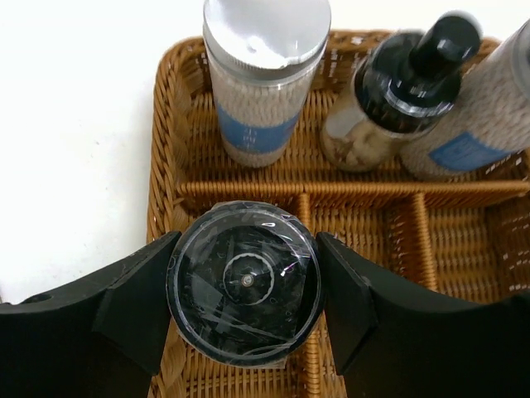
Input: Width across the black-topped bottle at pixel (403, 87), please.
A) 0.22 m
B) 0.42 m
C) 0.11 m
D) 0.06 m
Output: D)
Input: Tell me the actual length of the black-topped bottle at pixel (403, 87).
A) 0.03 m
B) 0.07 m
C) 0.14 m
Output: C)
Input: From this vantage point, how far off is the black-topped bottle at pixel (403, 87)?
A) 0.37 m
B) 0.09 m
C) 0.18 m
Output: C)
